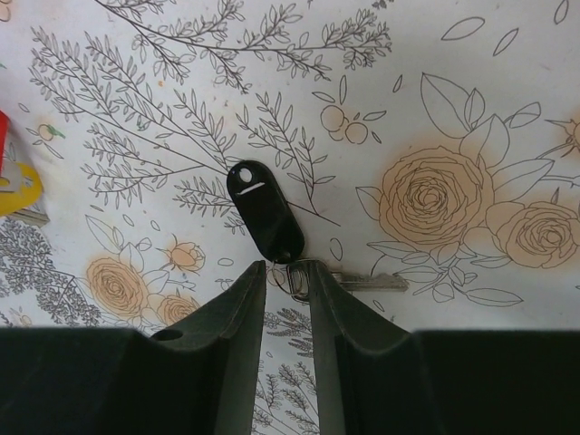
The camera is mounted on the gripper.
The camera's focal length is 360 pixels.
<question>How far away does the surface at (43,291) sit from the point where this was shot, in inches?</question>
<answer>8.7 inches</answer>
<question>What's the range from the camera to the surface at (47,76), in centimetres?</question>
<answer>15.9 centimetres</answer>
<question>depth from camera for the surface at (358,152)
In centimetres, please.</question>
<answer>13.5 centimetres</answer>
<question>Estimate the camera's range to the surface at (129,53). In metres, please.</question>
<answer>0.144 metres</answer>
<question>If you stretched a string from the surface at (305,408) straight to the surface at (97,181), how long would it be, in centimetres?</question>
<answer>16.3 centimetres</answer>
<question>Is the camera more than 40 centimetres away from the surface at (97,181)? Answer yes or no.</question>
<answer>No</answer>
